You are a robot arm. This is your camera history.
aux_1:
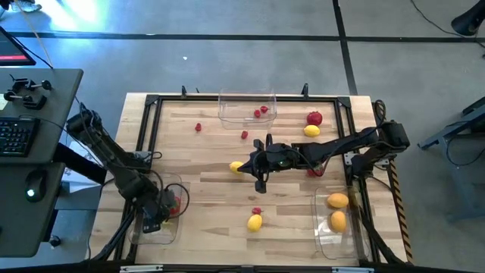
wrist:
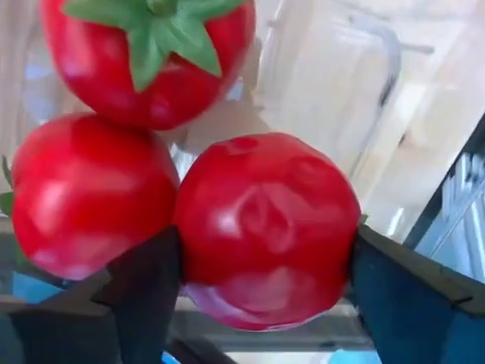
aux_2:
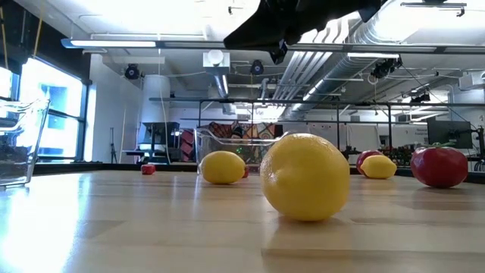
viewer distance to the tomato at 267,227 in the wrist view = 85 mm
